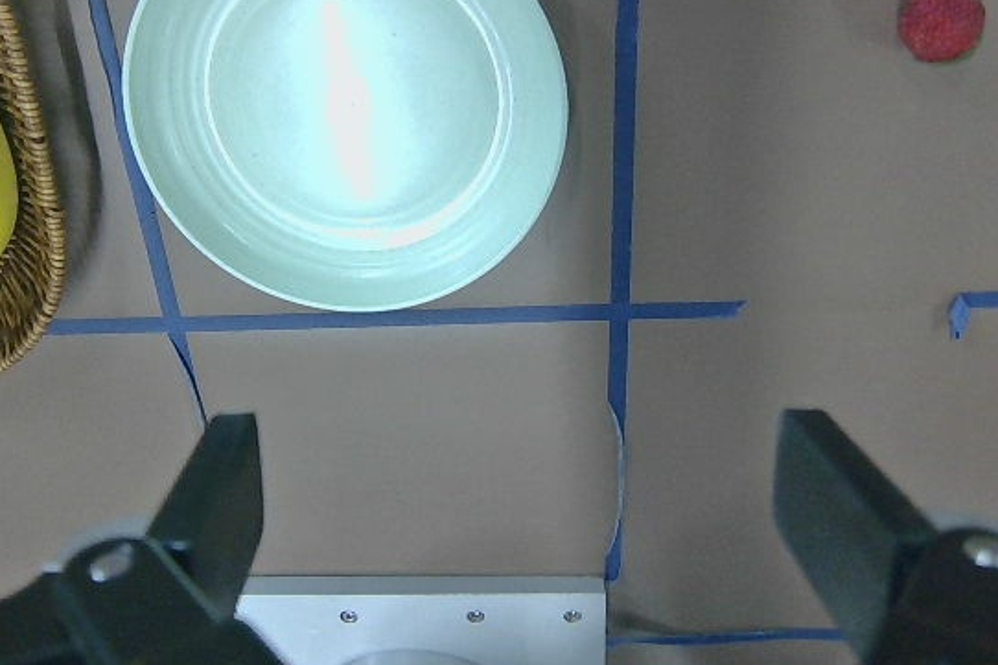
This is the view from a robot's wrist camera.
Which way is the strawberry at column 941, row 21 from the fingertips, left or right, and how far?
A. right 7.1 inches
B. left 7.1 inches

A

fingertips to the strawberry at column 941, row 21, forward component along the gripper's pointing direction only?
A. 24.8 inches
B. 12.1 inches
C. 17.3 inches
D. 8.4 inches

D

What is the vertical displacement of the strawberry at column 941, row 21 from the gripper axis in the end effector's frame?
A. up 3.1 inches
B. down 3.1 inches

A

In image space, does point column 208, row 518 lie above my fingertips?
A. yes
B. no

B

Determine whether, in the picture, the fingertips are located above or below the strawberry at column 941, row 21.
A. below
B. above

A

